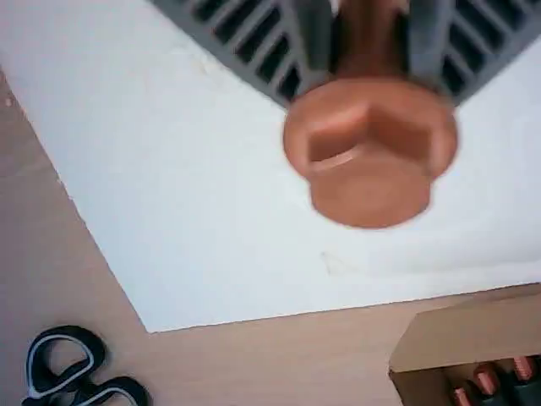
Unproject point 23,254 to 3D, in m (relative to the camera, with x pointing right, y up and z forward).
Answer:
(-0.178, -0.037, 0.275)

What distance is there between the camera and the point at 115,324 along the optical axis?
0.28 m

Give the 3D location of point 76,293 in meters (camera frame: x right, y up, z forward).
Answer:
(-0.139, -0.065, 0.275)

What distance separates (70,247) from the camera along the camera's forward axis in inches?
10.85

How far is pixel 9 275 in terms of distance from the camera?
0.890ft

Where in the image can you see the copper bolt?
(369,148)

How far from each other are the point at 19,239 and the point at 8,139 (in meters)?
0.07

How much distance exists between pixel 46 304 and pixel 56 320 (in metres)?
0.01

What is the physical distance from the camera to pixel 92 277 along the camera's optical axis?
27.7 cm

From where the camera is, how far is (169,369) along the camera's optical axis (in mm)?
272

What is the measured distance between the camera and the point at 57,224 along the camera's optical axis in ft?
0.90

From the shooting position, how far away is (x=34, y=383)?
0.24 meters

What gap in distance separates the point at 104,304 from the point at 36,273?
5.3cm

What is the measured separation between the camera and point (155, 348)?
275mm
